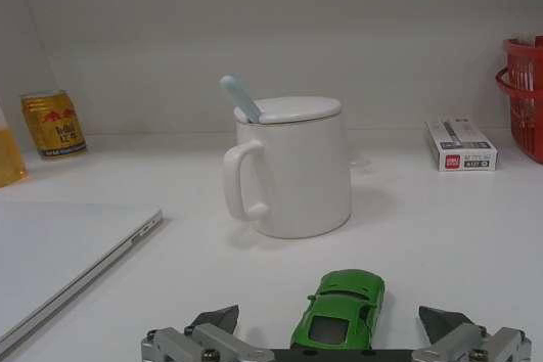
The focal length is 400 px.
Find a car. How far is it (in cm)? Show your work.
Pixel: (340, 307)
Edge pixels: (309, 304), (377, 320)
Size in pixels = sqrt((377 - 309)**2 + (320 - 304)**2) = 70 px
Actual size ~ 3.6 cm
Depth = focal length * actual size / size in pixels = 400 * 3.6 / 70 = 20.6 cm
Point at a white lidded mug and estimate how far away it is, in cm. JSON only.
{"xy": [291, 166], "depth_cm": 29.1}
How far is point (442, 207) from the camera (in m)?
0.350
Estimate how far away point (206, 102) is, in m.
0.648
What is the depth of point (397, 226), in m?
0.325
